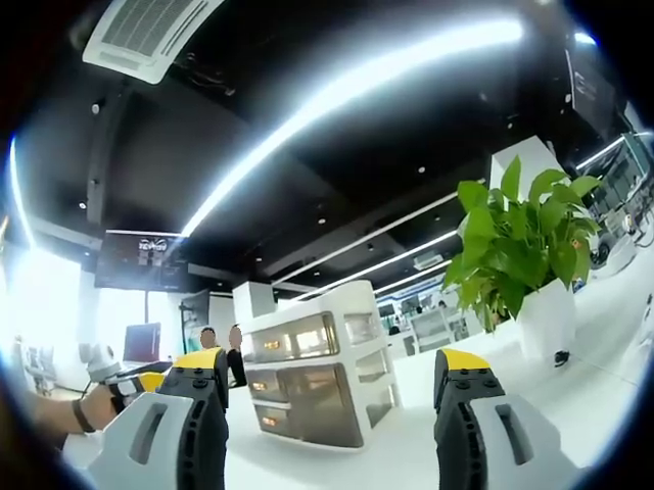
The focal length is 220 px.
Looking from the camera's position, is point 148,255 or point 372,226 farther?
point 372,226

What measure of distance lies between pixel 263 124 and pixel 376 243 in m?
3.20

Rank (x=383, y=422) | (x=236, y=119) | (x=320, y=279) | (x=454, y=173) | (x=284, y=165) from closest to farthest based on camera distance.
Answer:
1. (x=383, y=422)
2. (x=236, y=119)
3. (x=284, y=165)
4. (x=454, y=173)
5. (x=320, y=279)

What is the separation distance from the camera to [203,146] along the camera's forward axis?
1795 millimetres

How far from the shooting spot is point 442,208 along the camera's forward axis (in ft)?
11.75

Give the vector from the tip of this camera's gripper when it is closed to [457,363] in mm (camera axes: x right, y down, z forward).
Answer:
(47, -4, -50)

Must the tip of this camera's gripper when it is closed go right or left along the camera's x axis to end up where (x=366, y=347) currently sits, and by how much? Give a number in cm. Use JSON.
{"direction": "right", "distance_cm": 3.9}

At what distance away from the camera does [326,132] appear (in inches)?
81.17

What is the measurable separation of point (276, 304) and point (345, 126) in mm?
4315

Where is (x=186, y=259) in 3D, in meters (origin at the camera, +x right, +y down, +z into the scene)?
(-0.790, 0.037, 0.990)

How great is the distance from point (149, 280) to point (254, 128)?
1.72 metres

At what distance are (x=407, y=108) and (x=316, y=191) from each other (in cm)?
158.2

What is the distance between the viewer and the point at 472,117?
1.89 meters

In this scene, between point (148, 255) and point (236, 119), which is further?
point (236, 119)

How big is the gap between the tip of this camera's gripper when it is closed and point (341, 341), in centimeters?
13.3

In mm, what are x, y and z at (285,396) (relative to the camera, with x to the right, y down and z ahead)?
(-70, 222, 275)

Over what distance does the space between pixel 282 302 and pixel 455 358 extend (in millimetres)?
5411

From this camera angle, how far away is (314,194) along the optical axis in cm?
284.6

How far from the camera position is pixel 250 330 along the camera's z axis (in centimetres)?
34.3

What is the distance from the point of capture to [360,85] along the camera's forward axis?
133.3 cm

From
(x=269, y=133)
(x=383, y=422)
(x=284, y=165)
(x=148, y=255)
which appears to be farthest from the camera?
(x=284, y=165)

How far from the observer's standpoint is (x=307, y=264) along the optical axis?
174.26 inches

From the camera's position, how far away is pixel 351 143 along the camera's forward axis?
88.20 inches

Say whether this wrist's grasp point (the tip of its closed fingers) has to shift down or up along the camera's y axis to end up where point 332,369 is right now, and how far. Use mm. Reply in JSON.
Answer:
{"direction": "down", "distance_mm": 91}

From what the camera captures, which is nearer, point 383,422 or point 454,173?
point 383,422

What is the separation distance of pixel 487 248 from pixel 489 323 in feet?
0.38

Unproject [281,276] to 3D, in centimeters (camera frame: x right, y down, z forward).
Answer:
(-109.5, 51.3, 467.9)
